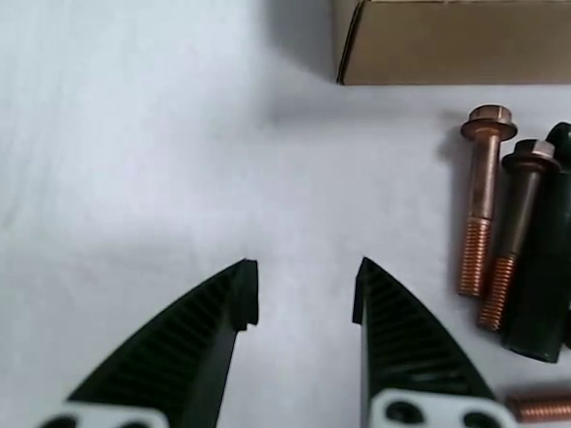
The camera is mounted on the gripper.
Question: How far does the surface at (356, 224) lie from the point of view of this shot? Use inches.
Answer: It's roughly 7in from the lens.

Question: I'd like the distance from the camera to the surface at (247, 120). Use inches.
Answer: The surface at (247, 120) sits about 8in away.

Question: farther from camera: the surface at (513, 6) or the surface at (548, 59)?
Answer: It would be the surface at (548, 59).

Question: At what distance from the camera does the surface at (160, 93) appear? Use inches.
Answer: Estimated at 8in.

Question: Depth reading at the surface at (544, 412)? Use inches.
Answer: Depth: 6in.

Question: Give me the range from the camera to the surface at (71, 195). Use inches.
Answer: Roughly 7in.

